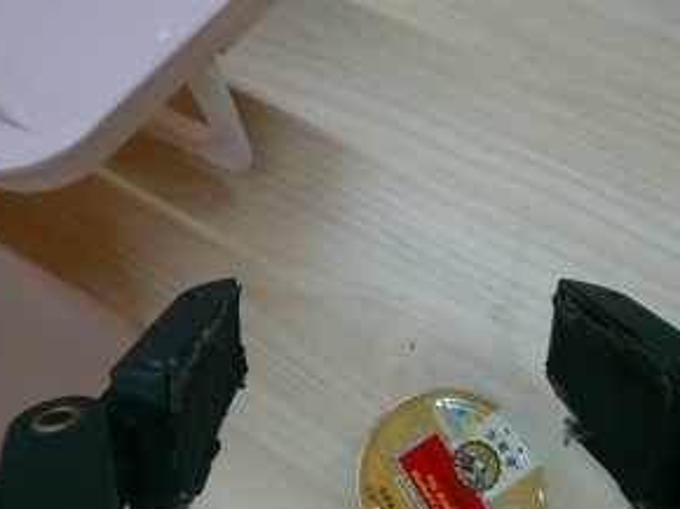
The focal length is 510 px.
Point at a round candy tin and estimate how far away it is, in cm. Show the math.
Pixel: (449, 463)
Endpoints: (359, 476), (542, 476)
Span in pixels = 542 − 359 = 183 px
Physical span ≈ 6.7 cm
Distance from the camera = focal length × physical span / span in pixels = 510 × 6.7 / 183 = 18.7 cm
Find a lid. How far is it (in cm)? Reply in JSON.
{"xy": [17, 85], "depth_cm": 16.9}
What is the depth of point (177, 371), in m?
0.070
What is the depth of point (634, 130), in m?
0.257
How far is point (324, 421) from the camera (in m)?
0.221
